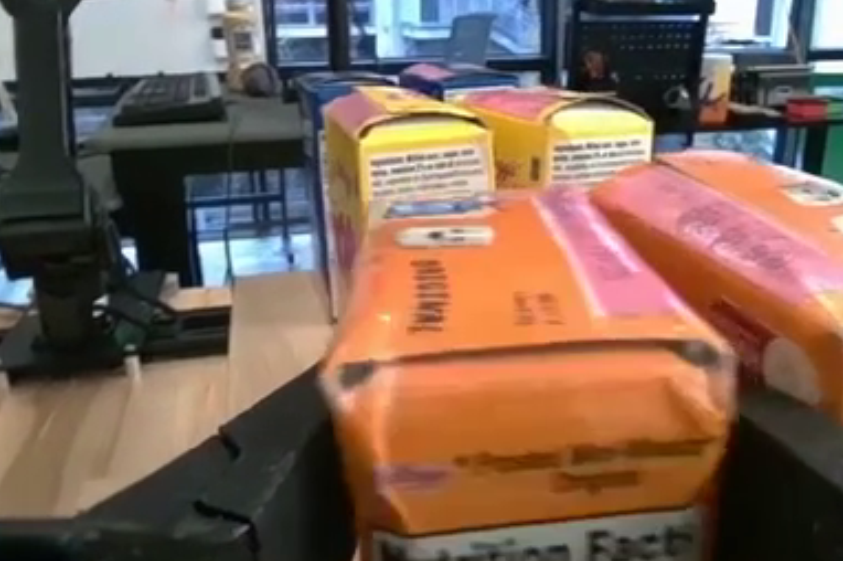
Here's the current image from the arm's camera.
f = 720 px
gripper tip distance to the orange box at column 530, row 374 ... 3.9 centimeters
